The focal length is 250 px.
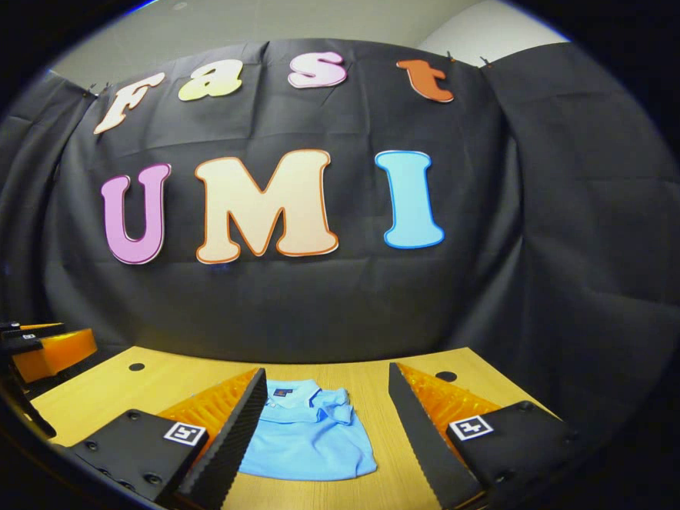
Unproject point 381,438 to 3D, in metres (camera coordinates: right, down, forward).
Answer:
(0.075, 0.345, 0.295)

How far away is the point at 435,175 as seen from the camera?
2.121 ft

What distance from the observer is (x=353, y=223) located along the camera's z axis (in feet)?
1.947

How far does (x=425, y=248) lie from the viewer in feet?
2.006

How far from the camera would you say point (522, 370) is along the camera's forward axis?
0.625 metres

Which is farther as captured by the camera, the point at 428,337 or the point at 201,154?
the point at 428,337

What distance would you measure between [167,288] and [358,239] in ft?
1.724

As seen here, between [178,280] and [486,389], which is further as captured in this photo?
[178,280]

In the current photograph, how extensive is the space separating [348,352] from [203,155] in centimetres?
72.8

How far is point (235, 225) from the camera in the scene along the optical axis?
1.810 feet

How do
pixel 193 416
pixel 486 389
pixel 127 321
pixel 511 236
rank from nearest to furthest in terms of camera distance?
pixel 193 416 < pixel 486 389 < pixel 127 321 < pixel 511 236

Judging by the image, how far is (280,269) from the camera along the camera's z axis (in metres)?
0.565

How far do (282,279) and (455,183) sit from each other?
1.904 feet

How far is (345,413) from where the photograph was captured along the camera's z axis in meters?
0.359

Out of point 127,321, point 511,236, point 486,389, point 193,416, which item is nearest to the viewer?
point 193,416

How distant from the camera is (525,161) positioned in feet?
2.229

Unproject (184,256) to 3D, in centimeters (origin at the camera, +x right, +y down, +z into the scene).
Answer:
(-40.3, 0.2, 54.7)

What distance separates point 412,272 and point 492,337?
427 mm

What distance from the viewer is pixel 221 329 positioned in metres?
0.566

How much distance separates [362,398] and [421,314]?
0.998 feet

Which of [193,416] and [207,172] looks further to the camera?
[207,172]

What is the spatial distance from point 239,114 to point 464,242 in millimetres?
776

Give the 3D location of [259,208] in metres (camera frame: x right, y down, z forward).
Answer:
(-0.192, -0.127, 0.560)
